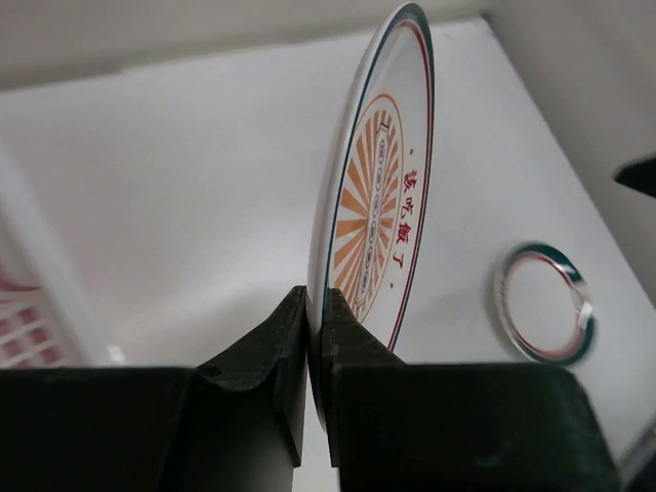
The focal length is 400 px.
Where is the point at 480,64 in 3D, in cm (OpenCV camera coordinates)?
(25.3, -31.8, 67.5)

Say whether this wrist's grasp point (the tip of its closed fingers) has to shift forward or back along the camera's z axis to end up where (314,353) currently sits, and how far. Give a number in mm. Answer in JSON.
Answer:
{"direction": "back", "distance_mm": 30}

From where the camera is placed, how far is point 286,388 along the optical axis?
7.6cm

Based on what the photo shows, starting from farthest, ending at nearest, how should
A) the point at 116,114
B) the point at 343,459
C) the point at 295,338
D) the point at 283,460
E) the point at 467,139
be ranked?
1. the point at 467,139
2. the point at 116,114
3. the point at 295,338
4. the point at 283,460
5. the point at 343,459

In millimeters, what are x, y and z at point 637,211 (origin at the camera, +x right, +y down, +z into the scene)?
(511, -67, 662)

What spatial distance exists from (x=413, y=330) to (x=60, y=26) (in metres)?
0.482

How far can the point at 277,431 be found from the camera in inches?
2.59

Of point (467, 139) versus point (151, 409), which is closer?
point (151, 409)

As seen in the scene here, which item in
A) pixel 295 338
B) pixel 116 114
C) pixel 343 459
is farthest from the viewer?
pixel 116 114

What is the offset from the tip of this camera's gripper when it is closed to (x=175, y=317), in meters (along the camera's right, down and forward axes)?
(-0.148, 0.049, 0.247)

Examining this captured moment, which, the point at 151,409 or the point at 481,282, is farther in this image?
the point at 481,282

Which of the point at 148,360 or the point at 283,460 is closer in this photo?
the point at 283,460

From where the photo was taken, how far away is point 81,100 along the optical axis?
0.423 meters

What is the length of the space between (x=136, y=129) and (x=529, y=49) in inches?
26.93

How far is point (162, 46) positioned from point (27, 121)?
0.163m

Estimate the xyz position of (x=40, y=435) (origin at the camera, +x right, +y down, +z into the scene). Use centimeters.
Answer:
(-2.2, 1.4, 3.0)

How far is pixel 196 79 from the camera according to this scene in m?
0.479

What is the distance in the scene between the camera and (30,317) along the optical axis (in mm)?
342

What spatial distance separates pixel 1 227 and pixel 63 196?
0.281 feet

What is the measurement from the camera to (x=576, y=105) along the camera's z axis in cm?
69.3

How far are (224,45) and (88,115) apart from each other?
0.602ft

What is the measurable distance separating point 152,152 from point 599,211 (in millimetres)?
694

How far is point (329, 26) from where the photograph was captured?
554mm

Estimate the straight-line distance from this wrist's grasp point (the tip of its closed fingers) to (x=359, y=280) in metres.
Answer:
0.053

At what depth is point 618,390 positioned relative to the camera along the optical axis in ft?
1.889

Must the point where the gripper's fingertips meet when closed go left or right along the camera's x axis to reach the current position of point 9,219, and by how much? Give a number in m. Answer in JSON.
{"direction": "left", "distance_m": 0.250}

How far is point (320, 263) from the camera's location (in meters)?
0.111
